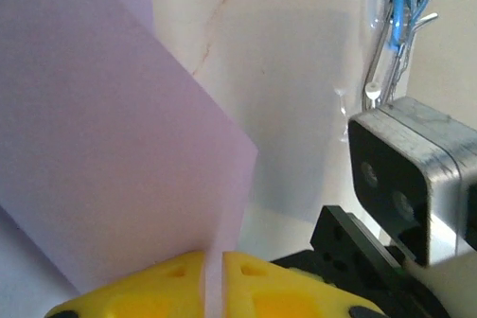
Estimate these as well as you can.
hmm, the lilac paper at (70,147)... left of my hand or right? left
